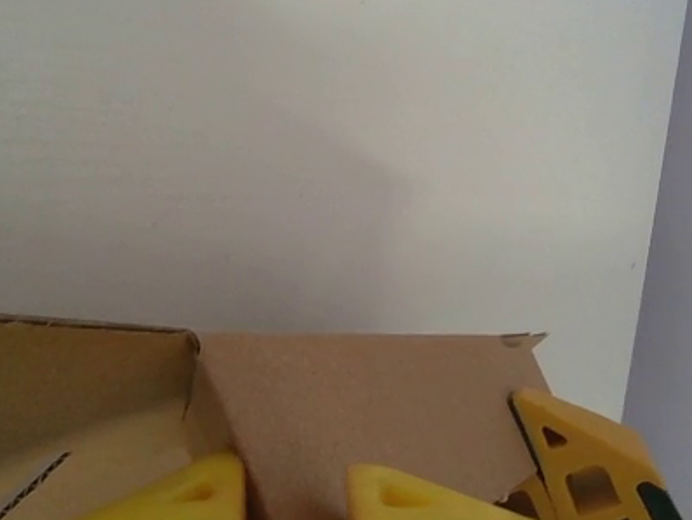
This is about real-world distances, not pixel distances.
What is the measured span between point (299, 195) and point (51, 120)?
105 mm

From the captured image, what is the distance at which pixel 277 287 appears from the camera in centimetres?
26.7

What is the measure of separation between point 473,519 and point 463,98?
0.29 metres

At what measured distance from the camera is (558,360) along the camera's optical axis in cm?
49.1

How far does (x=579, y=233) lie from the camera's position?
482mm

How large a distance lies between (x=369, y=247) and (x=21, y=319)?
0.16 meters

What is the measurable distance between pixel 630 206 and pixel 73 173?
46.4 centimetres

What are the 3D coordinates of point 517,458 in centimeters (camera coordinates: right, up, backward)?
(4.0, -4.7, -16.5)

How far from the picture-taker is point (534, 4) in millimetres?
383

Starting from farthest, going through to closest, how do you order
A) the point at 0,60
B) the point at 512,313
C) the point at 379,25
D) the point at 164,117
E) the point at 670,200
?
the point at 670,200 > the point at 512,313 > the point at 379,25 > the point at 164,117 > the point at 0,60

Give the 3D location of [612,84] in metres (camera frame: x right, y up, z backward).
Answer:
(0.186, 0.123, -0.484)

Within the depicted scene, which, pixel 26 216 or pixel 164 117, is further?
pixel 164 117

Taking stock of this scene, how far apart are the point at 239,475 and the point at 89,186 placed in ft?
0.46

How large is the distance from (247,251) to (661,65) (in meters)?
0.44

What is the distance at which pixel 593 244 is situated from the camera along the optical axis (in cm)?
50.4

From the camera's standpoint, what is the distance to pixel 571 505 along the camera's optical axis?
162 mm

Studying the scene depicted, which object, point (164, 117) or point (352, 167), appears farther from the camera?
point (352, 167)

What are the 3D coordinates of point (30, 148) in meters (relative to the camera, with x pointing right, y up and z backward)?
(-0.089, 0.031, -0.184)

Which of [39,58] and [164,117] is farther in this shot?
[164,117]

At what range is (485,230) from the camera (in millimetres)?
383

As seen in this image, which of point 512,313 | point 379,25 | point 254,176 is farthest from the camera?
point 512,313

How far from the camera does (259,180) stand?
0.25 m

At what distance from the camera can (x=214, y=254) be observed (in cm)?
24.1
